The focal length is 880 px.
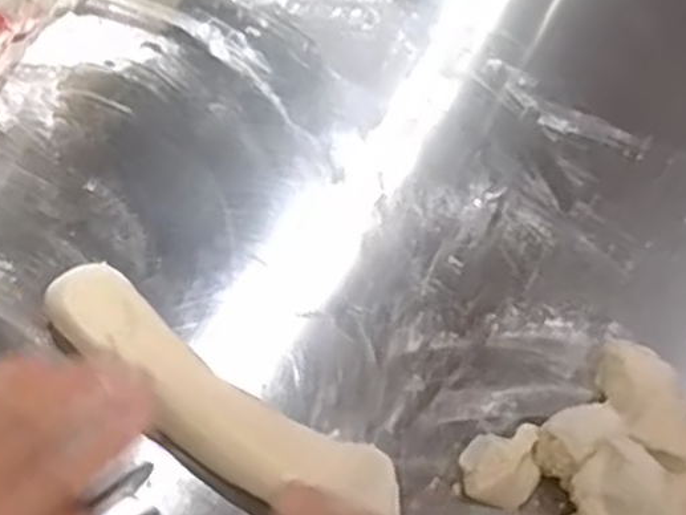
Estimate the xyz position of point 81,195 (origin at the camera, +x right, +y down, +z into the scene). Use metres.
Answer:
(-0.154, -0.036, 0.510)

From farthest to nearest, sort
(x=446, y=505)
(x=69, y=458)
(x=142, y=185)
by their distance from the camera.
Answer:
(x=142, y=185)
(x=446, y=505)
(x=69, y=458)

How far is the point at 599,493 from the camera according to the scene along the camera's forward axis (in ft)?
1.411

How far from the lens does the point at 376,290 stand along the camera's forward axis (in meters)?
0.515

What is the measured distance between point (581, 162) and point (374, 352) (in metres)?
0.194

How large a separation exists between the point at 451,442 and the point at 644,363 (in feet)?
0.388

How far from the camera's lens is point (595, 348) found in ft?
1.704

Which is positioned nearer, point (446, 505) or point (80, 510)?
point (80, 510)

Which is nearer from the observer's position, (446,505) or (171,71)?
(446,505)

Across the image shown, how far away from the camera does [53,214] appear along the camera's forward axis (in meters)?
0.502

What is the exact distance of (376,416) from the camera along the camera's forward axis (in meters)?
0.482

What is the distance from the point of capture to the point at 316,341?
496mm

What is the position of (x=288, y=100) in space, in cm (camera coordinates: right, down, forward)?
(-3.5, -9.8, 56.0)

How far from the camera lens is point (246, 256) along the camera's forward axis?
50.7 centimetres

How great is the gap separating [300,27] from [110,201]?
0.581ft

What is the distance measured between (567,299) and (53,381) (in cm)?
30.8

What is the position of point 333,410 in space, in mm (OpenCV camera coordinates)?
(-5, 85, 480)

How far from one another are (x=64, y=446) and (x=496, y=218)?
304mm

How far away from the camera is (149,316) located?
1.493 feet

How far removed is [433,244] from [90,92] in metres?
0.231

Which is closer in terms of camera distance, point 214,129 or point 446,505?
point 446,505

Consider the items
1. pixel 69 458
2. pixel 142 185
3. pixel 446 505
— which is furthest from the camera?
pixel 142 185

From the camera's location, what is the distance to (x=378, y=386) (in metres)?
0.491
